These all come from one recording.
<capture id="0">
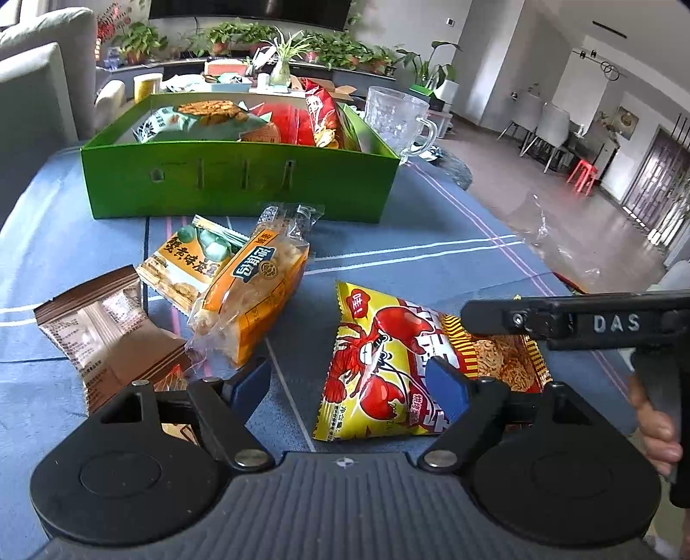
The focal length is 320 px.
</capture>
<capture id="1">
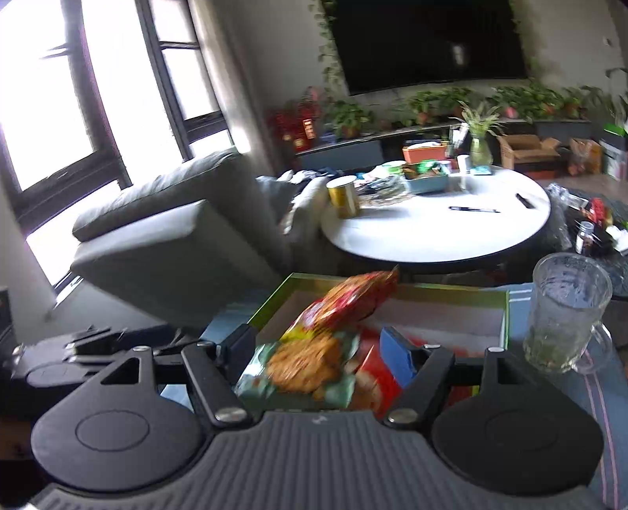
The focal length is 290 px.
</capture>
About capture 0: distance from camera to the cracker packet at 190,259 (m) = 0.19
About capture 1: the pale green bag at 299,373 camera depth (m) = 0.24
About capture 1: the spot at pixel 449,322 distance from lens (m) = 0.29
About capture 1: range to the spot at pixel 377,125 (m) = 2.17
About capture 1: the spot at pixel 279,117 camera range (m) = 2.18
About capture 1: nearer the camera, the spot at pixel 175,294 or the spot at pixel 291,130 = spot at pixel 175,294
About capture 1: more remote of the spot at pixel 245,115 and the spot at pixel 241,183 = spot at pixel 245,115
